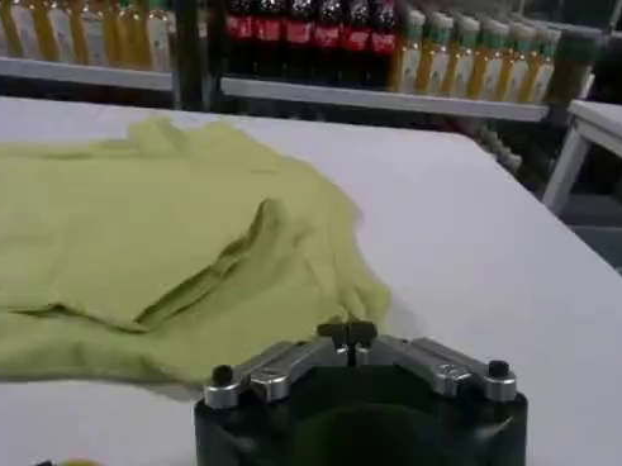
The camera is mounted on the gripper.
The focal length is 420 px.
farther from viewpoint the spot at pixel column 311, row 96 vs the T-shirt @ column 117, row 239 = spot at pixel column 311, row 96
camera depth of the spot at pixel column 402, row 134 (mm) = 616
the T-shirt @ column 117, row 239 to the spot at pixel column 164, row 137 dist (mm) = 187
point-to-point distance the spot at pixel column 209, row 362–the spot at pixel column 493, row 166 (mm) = 465
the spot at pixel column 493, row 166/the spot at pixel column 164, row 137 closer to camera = spot at pixel column 164, row 137
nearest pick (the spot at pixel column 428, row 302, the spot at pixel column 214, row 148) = spot at pixel column 428, row 302
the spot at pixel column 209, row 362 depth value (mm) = 231
